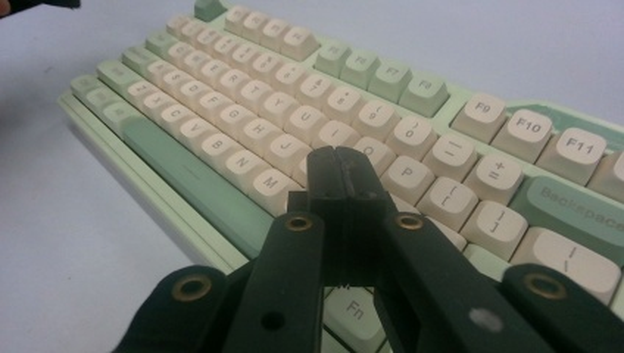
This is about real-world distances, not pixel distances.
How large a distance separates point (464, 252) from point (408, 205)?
2.5 cm

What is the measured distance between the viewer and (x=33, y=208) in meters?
0.18

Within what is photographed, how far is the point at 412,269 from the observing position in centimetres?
5.9

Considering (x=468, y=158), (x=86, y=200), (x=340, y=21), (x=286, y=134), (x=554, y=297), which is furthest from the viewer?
(x=340, y=21)

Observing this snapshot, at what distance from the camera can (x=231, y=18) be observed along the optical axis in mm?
217

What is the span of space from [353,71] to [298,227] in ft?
0.39

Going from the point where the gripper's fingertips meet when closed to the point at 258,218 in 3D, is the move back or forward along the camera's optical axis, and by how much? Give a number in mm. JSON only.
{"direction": "forward", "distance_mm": 18}

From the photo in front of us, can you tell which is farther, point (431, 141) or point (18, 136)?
point (18, 136)

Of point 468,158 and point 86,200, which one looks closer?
point 468,158

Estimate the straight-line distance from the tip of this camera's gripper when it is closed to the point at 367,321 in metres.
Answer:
0.04

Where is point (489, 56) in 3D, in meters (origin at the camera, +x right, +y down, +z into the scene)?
(0.125, -0.085, 0.224)

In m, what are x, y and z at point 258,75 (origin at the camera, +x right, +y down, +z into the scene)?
(-0.031, -0.058, 0.184)

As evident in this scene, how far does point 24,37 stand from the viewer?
305 millimetres

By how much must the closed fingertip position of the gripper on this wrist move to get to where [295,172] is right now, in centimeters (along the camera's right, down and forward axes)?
(-1.6, -0.8, 3.0)

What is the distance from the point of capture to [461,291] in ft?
0.17

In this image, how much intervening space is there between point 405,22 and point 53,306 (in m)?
0.29

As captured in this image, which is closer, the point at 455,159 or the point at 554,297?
the point at 554,297

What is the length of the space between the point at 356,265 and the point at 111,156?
0.15 metres

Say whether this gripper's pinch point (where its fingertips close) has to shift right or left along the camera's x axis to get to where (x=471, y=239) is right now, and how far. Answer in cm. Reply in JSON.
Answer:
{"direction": "right", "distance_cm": 4.9}

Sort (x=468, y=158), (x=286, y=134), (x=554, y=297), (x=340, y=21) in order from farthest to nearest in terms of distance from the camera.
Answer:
(x=340, y=21)
(x=286, y=134)
(x=468, y=158)
(x=554, y=297)

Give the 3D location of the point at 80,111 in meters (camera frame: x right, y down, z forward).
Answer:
(-0.141, -0.040, 0.194)

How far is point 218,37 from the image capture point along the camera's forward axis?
0.680ft

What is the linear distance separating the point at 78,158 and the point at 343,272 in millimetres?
198

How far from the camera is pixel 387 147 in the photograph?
0.14 metres

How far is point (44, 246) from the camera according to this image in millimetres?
163

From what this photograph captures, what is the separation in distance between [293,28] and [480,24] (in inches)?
6.18

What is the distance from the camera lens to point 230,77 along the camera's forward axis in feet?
0.60
